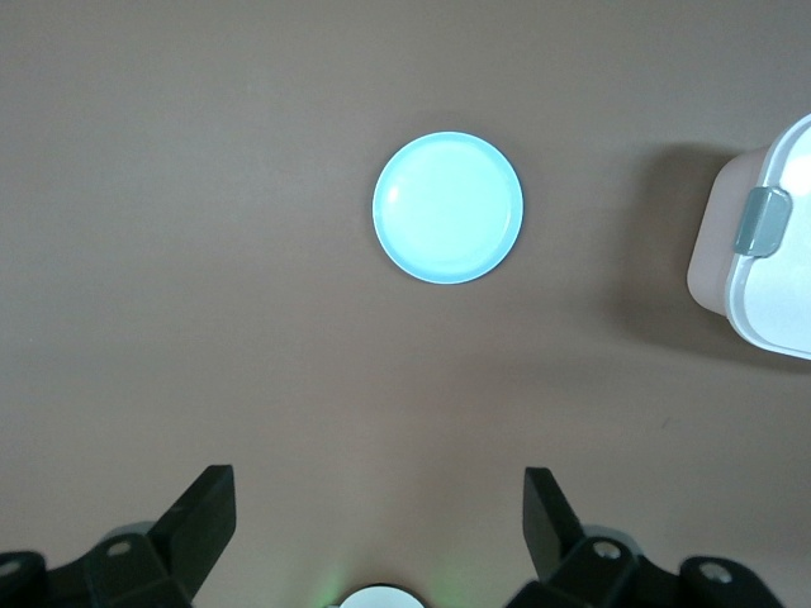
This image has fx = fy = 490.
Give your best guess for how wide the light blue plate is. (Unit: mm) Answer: Approximately 185 millimetres.
